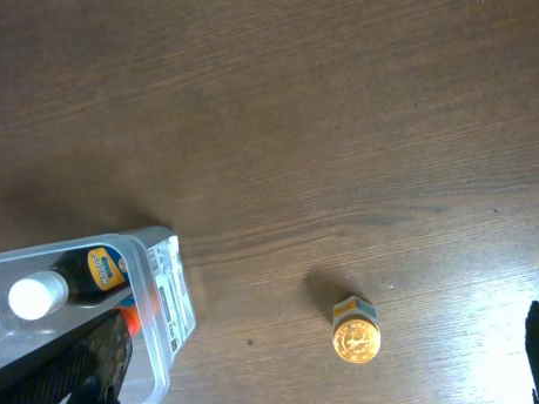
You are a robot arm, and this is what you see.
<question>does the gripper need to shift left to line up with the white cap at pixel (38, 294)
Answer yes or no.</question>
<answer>Yes.</answer>
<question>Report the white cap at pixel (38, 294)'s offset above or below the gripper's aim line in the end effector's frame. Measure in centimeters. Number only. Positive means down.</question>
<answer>9.9</answer>
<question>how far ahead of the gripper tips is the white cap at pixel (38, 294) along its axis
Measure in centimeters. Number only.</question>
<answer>13.1</answer>
